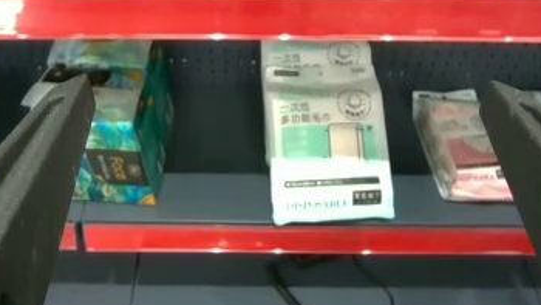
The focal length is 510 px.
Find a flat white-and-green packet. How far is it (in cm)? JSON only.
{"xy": [323, 135], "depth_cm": 72.8}
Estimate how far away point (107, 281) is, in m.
1.021
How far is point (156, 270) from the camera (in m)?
1.044
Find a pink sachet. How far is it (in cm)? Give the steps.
Position in the image: (462, 150)
Endpoints: (439, 93), (477, 200)
Apparent size = √((477 − 439)² + (200 − 93)²) = 114 px
Physical size ≈ 18.9 cm
Depth = focal length × physical size / apparent size = 510 × 18.9 / 114 = 84.6 cm
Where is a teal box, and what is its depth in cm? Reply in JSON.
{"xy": [122, 135], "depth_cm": 61.3}
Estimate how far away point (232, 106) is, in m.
0.857
